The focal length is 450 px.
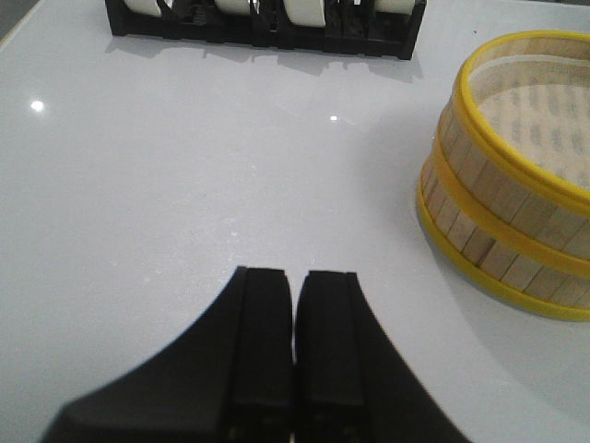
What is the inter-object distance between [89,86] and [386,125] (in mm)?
342

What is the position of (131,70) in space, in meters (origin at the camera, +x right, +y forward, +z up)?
(-0.198, 0.549, 0.157)

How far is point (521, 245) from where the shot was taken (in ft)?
1.067

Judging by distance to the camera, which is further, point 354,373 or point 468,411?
point 468,411

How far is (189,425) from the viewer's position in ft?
0.212

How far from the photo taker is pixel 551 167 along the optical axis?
340 millimetres

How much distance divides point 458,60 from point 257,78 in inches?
11.23

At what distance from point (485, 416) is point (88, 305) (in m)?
0.290

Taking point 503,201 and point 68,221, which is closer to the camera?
point 503,201

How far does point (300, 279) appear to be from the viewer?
0.367 m

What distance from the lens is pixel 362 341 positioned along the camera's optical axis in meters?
0.089

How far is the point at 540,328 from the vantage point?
355 millimetres

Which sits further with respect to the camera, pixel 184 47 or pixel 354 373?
pixel 184 47

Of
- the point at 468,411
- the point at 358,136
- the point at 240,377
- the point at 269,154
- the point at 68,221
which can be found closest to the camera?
the point at 240,377

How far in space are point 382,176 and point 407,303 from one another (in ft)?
0.474

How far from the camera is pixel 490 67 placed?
0.386 metres

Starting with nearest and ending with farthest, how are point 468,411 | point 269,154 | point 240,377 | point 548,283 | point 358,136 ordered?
1. point 240,377
2. point 468,411
3. point 548,283
4. point 269,154
5. point 358,136

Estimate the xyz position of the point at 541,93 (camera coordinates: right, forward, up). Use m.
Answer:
(0.217, 0.403, 0.095)

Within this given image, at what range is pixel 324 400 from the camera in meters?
0.074

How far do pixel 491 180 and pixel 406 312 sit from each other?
0.390ft

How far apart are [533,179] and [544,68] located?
16.9 centimetres

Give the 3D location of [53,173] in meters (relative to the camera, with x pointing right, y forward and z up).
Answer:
(-0.224, 0.422, 0.025)

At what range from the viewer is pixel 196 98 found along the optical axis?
52.1 centimetres
